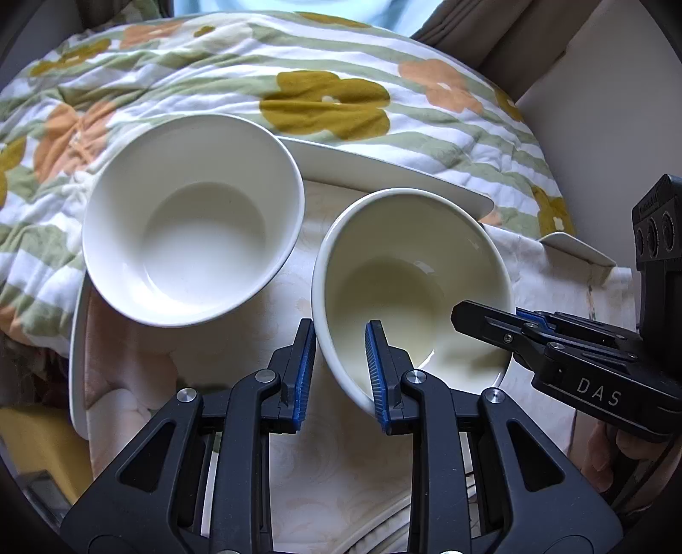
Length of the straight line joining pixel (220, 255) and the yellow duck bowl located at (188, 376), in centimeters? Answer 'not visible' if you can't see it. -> not visible
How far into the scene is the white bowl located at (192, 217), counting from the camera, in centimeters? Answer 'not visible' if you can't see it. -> 14.4 centimeters
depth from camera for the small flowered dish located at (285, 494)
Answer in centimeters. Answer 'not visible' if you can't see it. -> not visible
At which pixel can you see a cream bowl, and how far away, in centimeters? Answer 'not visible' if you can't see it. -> (408, 272), 15.8 centimeters
